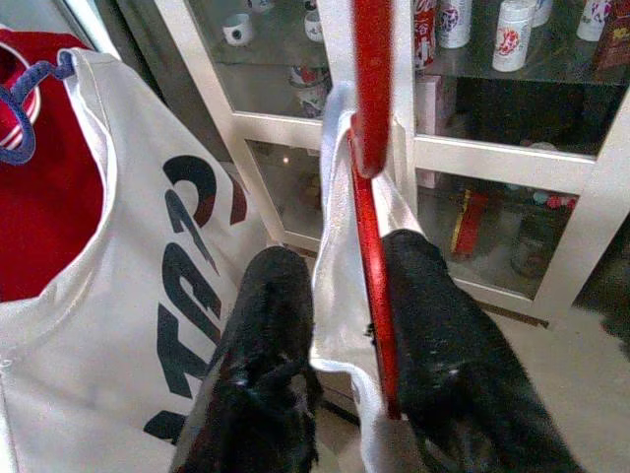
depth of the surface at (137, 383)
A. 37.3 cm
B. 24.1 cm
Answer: B
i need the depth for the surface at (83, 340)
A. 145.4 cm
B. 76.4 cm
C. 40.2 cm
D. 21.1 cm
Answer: D
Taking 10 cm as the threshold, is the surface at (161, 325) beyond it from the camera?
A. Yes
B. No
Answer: A
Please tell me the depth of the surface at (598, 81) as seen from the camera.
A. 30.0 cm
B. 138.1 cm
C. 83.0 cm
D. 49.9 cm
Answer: D
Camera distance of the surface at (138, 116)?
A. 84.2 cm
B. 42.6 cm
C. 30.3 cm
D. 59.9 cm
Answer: C
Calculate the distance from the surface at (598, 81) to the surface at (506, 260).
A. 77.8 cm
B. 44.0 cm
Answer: B
